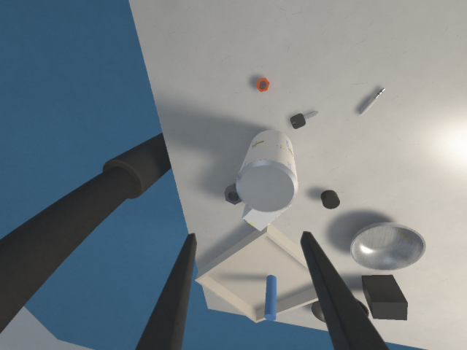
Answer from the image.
- would 63 mm of forward travel leave the gripper short of the cylinder at (330,199)
True or false?
= true
- Where does the nut at (267,84) sit, left or right, with respect to the gripper?
= right
- Between the cylinder at (271,298) and the can at (268,173), which lies closer to the gripper fingers?
= can
- Are my finger tips less than 600 mm off from the bowl at (387,246)? True or false?
= true
- Which is more near to the fingers, the key or point (181,119)?
= key
- What lateral offset separates the nut at (230,196) from the gripper's fingertips in millimeters?
= left 12
- Where along the depth axis is the nut at (230,196), counting from the camera in millimeters? Number only.
= 361
